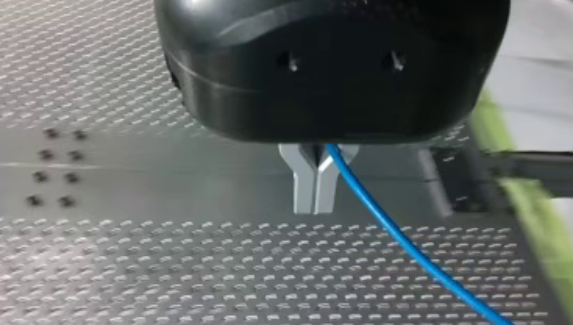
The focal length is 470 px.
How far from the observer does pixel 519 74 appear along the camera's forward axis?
0.76 metres

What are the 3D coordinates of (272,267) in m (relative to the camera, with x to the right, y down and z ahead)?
(-0.014, 0.105, 0.470)

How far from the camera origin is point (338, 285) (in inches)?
18.50

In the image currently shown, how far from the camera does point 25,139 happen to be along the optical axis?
0.52 metres

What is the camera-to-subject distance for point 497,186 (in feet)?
1.94

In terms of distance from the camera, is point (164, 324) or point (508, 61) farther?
point (508, 61)

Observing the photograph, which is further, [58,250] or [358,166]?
[358,166]

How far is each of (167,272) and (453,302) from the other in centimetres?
28.5

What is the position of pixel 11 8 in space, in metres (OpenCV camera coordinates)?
(-0.373, -0.209, 0.648)

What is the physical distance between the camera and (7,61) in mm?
586

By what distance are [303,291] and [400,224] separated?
5.70 inches

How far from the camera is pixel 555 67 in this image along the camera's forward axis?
30.81 inches

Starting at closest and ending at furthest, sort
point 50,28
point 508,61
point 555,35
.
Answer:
point 50,28, point 508,61, point 555,35

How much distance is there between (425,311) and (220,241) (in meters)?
0.21

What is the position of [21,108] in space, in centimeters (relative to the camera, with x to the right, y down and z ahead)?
(-30.4, -6.2, 54.4)

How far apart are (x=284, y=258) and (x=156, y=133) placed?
213 millimetres

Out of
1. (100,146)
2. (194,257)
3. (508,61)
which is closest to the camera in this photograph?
(194,257)

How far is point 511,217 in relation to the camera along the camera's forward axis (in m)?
0.56

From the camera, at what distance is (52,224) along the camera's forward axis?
460 mm

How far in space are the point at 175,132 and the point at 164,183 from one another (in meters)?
0.08

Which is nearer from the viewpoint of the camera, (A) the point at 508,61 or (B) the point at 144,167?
(B) the point at 144,167

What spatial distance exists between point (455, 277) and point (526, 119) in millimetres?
308

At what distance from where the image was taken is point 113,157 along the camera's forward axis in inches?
20.56
